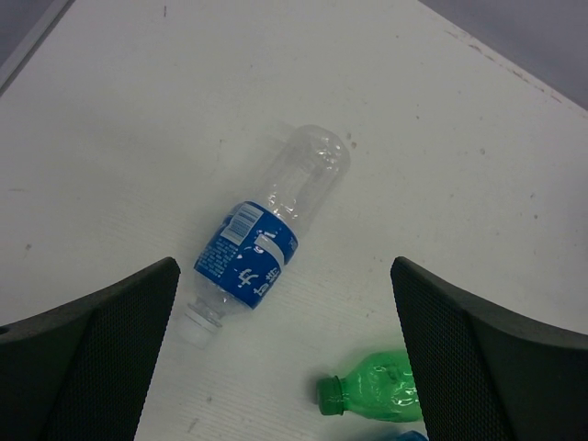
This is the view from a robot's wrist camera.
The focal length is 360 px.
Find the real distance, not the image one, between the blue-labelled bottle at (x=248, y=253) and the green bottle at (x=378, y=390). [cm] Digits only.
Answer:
16.8
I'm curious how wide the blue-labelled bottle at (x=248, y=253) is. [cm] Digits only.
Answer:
6.1
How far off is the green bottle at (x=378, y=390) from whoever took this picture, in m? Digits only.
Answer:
0.310
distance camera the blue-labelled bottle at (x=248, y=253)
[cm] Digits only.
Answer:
27.2
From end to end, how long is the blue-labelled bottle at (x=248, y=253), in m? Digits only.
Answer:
0.208
